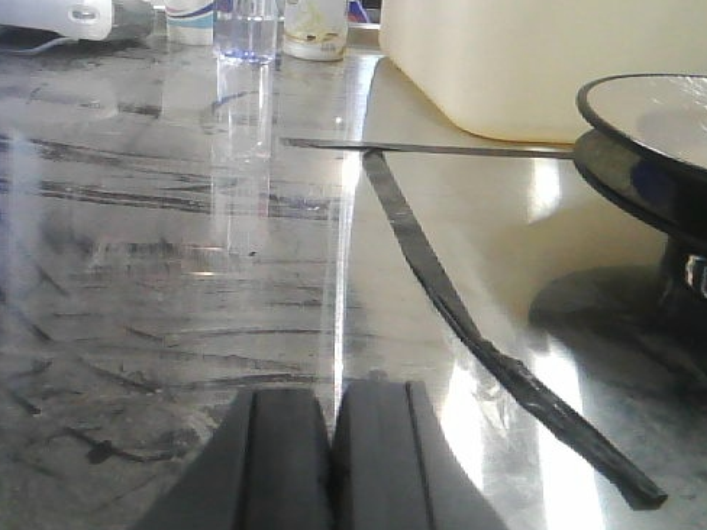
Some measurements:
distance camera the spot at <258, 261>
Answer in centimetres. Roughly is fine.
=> 32cm
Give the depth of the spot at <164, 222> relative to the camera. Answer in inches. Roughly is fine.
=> 14in
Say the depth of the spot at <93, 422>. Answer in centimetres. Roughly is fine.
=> 21cm
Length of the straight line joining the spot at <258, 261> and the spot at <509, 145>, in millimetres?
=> 266mm
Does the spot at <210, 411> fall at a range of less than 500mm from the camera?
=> Yes
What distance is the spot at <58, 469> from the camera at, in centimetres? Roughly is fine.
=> 19cm
